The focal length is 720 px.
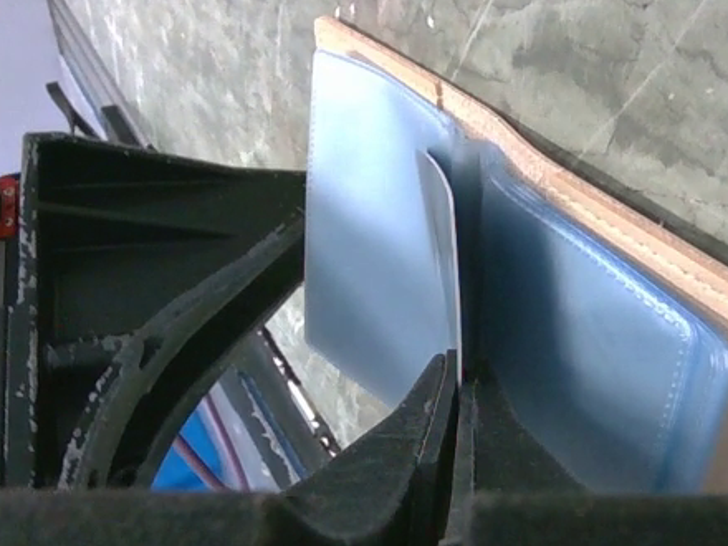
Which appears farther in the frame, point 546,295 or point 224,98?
point 224,98

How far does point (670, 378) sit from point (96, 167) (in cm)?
16.1

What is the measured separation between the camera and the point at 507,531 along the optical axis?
31mm

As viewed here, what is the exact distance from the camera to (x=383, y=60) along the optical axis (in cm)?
17.1

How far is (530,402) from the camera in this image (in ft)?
0.463

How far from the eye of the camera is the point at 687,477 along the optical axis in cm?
10.7

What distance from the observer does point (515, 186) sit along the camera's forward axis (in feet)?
0.441

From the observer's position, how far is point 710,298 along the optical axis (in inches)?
3.88

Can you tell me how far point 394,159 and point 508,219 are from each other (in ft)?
0.138

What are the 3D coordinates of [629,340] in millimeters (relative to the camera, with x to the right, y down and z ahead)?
(44, 11, 113)

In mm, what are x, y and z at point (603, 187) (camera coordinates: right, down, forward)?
(41, -15, 119)

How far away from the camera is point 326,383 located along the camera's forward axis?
0.305m

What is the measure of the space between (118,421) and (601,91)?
0.415 ft

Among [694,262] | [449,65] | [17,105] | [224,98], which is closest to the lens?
[694,262]

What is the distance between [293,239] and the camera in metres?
0.213

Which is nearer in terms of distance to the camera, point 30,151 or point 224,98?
point 30,151

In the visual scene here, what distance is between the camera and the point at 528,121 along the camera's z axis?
133 millimetres

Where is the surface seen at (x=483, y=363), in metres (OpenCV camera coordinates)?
(0.024, 0.018, 0.140)

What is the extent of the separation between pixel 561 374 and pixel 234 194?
0.121 m

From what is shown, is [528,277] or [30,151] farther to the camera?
[30,151]

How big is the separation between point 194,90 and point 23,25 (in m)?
0.429

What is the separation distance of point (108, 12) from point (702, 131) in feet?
1.478

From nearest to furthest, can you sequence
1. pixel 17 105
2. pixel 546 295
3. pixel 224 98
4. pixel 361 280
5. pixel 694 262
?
1. pixel 694 262
2. pixel 546 295
3. pixel 361 280
4. pixel 224 98
5. pixel 17 105
